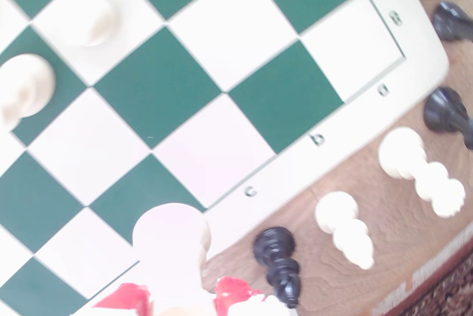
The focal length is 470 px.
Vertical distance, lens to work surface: 17.6 centimetres
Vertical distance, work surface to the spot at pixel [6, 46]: 0.0 centimetres
